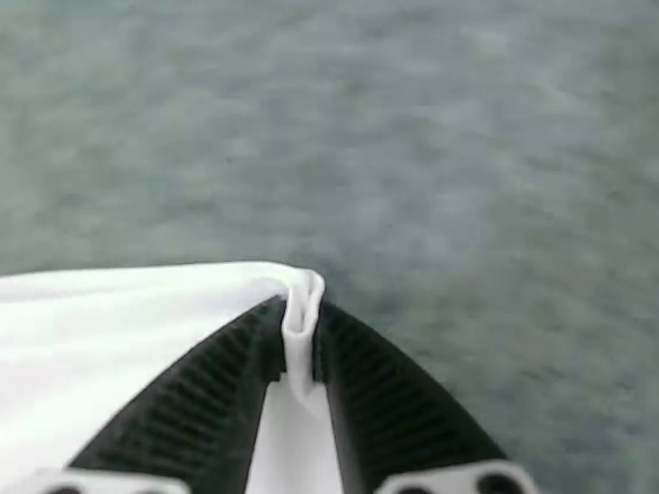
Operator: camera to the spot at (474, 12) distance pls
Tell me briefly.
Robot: Looks like 124 mm.
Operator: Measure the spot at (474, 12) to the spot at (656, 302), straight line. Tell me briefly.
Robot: Just about 83 mm.
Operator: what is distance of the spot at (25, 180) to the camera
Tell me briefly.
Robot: Depth: 118 mm.
